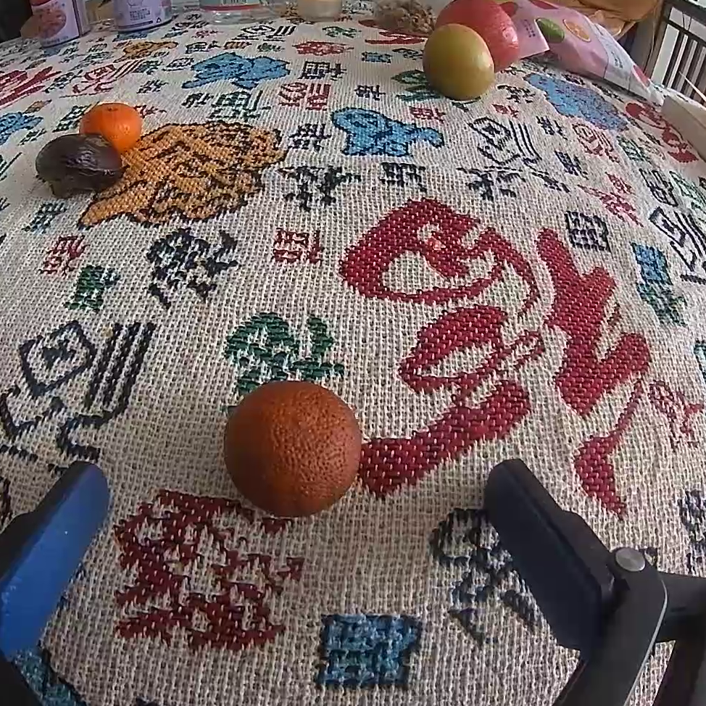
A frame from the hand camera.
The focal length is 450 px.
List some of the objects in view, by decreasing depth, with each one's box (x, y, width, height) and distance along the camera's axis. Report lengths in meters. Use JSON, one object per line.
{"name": "yellow-green round fruit", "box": [423, 24, 72, 76], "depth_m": 0.224}
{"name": "brown orange fruit", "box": [79, 103, 63, 51], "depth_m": 0.193}
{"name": "dark avocado", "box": [36, 134, 88, 64], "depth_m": 0.163}
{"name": "brown orange fruit", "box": [224, 381, 138, 136], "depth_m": 0.091}

